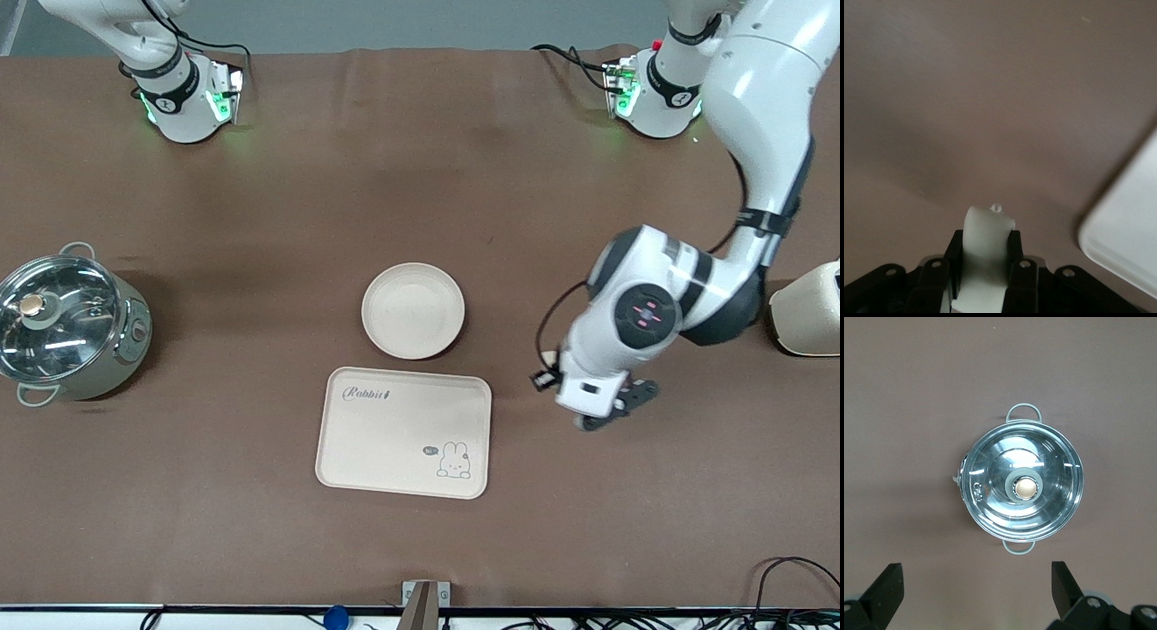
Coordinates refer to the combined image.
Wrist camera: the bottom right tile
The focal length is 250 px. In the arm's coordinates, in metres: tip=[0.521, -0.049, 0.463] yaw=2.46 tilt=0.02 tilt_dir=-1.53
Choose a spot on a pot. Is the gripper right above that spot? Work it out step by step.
Pot: at (1023, 488)
Going straight down, the gripper lands at: (989, 483)
Offset right in the picture ~ 0.061 m
Offset up in the picture ~ 0.006 m
Picture right, in the arm's axes = (cos(yaw), sin(yaw)) = (cos(2.46), sin(2.46)) = (-0.777, 0.630)
Picture up, in the arm's axes = (-sin(yaw), cos(yaw)) = (-0.630, -0.777)
Move = offset right * picture right + offset up * picture up = 0.061 * (-0.777, 0.630) + 0.006 * (-0.630, -0.777) = (-0.051, 0.034) m
Target = tip + move = (0.521, -0.049) + (-0.051, 0.034) = (0.470, -0.015) m
Length of the move = sqrt((-0.051)**2 + 0.034**2) = 0.061 m
Lined up (within 0.02 m)? 0.061 >= 0.02, so no
